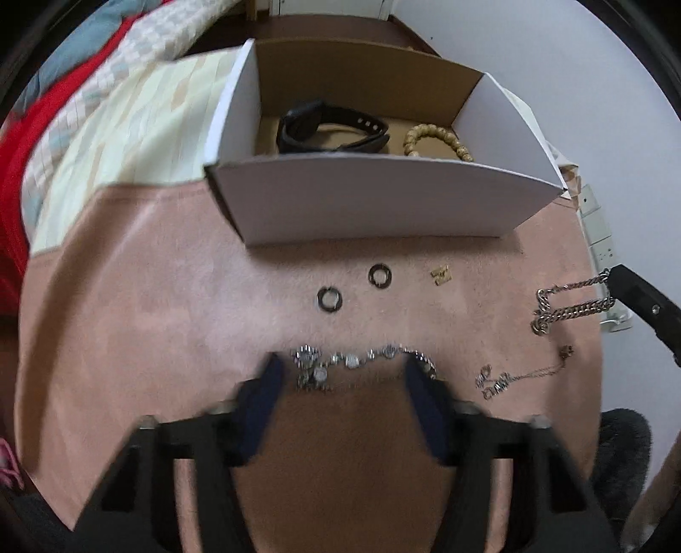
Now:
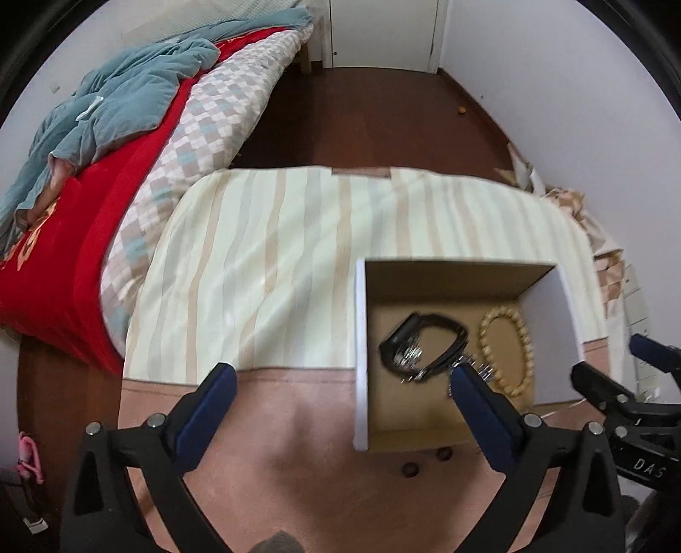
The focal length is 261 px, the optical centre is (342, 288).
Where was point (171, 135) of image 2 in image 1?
[108, 57]
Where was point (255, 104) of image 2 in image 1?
[191, 27]
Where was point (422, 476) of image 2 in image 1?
[352, 310]
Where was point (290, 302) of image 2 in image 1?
[183, 116]
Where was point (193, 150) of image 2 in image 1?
[126, 62]
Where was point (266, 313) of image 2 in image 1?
[157, 128]
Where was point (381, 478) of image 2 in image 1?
[283, 314]
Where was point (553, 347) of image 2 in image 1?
[503, 151]
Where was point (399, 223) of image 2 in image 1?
hidden
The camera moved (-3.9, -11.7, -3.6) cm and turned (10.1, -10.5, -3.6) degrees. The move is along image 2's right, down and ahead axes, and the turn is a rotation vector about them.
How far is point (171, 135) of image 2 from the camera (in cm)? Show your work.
Same point in image 1: (108, 57)
Lens distortion: too large to triangulate
Depth by eye ≈ 33.3 cm
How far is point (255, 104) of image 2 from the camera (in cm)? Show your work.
Same point in image 1: (191, 27)
Lens distortion: too large to triangulate
Depth by eye ≈ 45.2 cm
